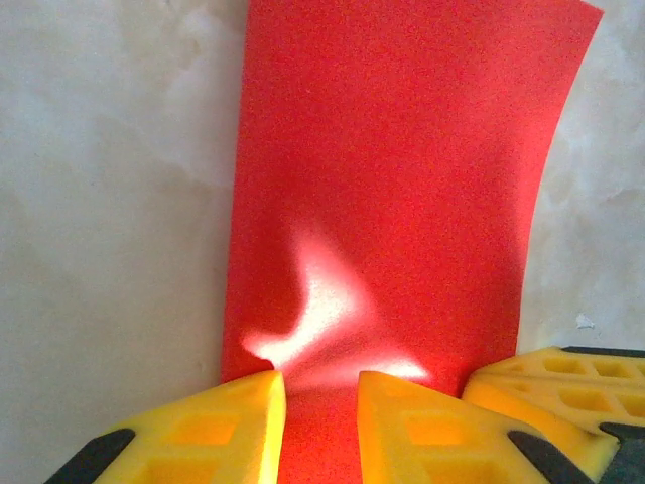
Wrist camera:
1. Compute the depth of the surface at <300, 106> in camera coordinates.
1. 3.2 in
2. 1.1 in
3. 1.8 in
1
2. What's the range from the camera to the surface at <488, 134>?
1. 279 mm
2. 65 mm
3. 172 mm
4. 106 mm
4
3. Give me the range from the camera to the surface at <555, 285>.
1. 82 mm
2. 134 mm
2
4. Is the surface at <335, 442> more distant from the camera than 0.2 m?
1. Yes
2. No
2
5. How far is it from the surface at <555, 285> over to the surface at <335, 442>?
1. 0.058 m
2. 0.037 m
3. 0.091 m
3
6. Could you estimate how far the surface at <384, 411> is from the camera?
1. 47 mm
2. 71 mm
2
